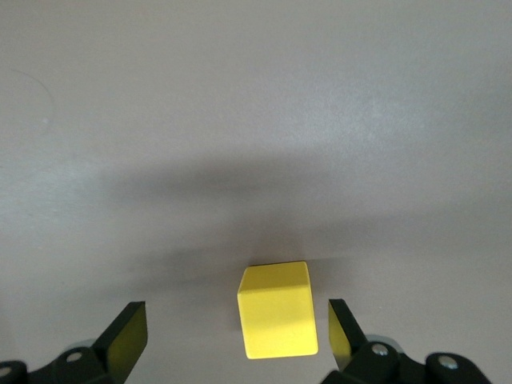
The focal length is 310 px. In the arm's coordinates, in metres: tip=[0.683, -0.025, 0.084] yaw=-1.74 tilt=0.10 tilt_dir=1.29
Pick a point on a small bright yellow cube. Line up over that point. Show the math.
Small bright yellow cube: at (274, 291)
Going straight down, the gripper lands at: (254, 256)
Gap right in the picture ≈ 0.018 m
Gap up in the picture ≈ -0.010 m
Picture right, in the arm's axes = (cos(yaw), sin(yaw)) = (cos(-1.74), sin(-1.74)) = (-0.168, -0.986)
Picture up, in the arm's axes = (-sin(yaw), cos(yaw)) = (0.986, -0.168)
Move = gap right · picture right + gap up · picture up = 0.018 · (-0.168, -0.986) + (-0.010) · (0.986, -0.168) = (-0.013, -0.016) m
Goal = tip + move = (0.683, -0.025) + (-0.013, -0.016) = (0.670, -0.041) m
Length of the move = √((-0.013)² + (-0.016)²) = 0.021 m
Lined up already (within 0.02 m)? 0.021 ≥ 0.02, so no
